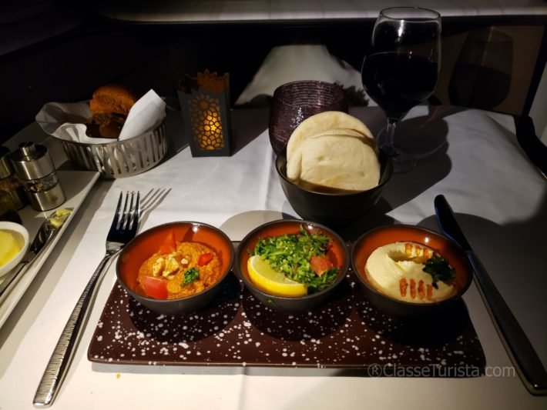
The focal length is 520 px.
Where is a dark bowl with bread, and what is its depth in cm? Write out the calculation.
Location: (332, 169)
Edges: (321, 112), (344, 225)
Apparent size = sqrt((344 - 321)^2 + (225 - 112)^2) = 115 px
Actual size: about 9.7 cm
Distance = focal length * actual size / apparent size = 520 * 9.7 / 115 = 43.9 cm
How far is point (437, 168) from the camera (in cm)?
55.8
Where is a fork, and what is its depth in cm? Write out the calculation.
Location: (82, 305)
Edges: (38, 405), (138, 191)
Apparent size = sqrt((138 - 38)^2 + (405 - 191)^2) = 236 px
Actual size: about 17.8 cm
Distance = focal length * actual size / apparent size = 520 * 17.8 / 236 = 39.2 cm
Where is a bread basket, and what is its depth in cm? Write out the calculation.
Location: (120, 154)
Edges: (70, 160), (166, 147)
Apparent size = sqrt((166 - 70)^2 + (160 - 147)^2) = 97 px
Actual size: about 10.0 cm
Distance = focal length * actual size / apparent size = 520 * 10.0 / 97 = 53.6 cm
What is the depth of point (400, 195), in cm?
51.9
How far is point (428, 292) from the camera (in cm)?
36.8
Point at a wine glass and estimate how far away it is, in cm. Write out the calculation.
Location: (401, 68)
Edges: (395, 171), (411, 7)
Apparent size = sqrt((411 - 395)^2 + (171 - 7)^2) = 165 px
Actual size: about 16.3 cm
Distance = focal length * actual size / apparent size = 520 * 16.3 / 165 = 51.4 cm
